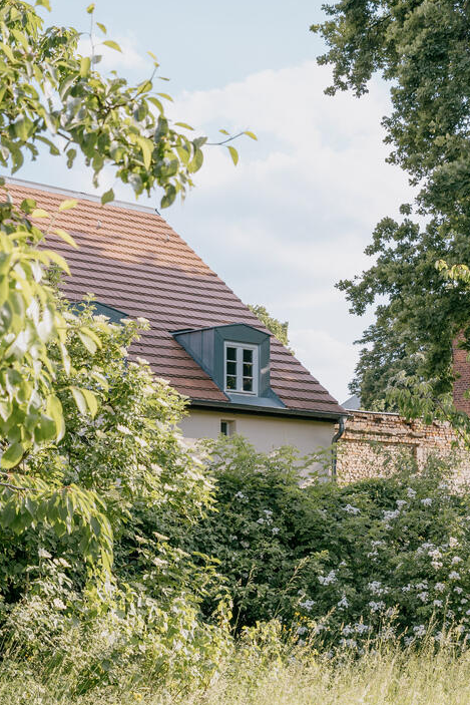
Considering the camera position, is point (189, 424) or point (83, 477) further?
point (189, 424)

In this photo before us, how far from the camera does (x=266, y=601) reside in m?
12.8

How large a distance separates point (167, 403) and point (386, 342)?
32075 millimetres

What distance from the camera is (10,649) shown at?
9114 millimetres

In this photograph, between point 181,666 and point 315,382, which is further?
point 315,382

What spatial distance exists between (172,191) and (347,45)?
19.4 metres

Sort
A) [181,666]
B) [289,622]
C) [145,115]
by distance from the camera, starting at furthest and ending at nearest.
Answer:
1. [289,622]
2. [181,666]
3. [145,115]

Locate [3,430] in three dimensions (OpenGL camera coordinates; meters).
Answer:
(-0.54, -0.18, -2.59)

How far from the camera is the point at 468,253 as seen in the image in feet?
58.9

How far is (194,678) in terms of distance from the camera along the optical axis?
845cm

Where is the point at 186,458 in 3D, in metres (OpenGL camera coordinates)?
(-0.43, -0.94, -9.92)

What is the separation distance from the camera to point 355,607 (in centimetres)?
1325

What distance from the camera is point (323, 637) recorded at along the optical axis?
41.8 feet

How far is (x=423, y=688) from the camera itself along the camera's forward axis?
841 cm

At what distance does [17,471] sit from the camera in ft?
23.1

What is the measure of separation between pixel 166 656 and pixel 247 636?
8.62ft

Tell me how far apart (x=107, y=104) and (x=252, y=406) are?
63.3 feet

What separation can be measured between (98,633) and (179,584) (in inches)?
62.2

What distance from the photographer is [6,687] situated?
8.06 m

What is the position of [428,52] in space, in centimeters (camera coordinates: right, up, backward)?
(331, 512, -1985)

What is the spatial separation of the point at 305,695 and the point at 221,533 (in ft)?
17.8

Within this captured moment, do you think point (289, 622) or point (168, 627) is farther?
point (289, 622)

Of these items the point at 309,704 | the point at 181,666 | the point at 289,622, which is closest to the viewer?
the point at 309,704
